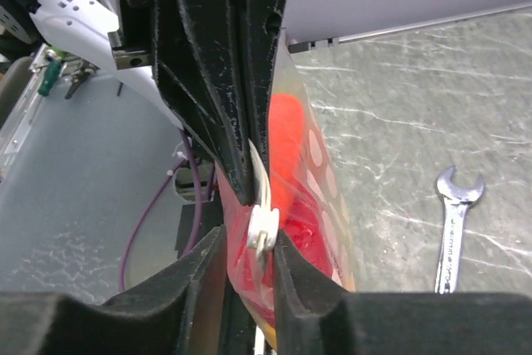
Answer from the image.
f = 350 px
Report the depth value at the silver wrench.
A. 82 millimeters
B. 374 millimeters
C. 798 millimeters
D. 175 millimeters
B. 374 millimeters

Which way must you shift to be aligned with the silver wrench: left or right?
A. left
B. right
B. right

